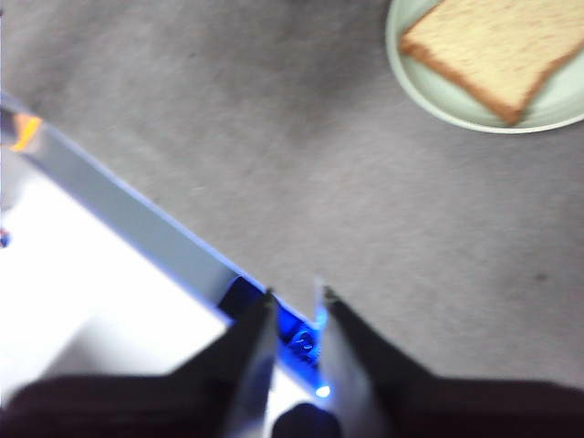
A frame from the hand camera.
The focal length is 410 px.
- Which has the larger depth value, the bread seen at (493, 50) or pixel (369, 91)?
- Pixel (369, 91).
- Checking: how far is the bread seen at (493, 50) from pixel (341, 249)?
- 19.6 cm.
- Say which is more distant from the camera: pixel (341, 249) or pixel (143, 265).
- Pixel (143, 265).
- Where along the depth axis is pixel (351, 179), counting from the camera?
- 35.9 cm.
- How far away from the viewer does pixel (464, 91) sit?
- 33.6 cm.
